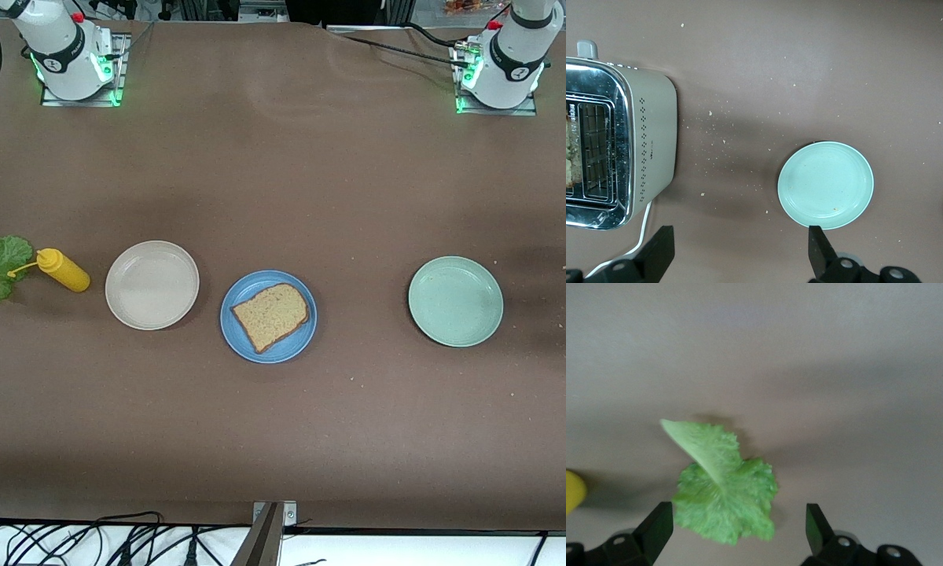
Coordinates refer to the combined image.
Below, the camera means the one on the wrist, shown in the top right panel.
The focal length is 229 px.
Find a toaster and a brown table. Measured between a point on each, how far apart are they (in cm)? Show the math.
Toaster: at (619, 141), depth ≈ 30.8 cm
Brown table: at (801, 70), depth ≈ 45.0 cm
Difference in the image plane ≈ 31.0 cm
Depth difference = 45.0 - 30.8 = 14.2 cm
Straight-line distance = sqrt(difference in the image plane^2 + depth difference^2) = sqrt(31.0^2 + 14.2^2) = 34.1 cm
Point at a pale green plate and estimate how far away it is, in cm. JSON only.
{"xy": [826, 184], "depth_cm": 49.5}
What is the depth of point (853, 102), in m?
0.46
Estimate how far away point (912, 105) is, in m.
0.46
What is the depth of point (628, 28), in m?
0.45
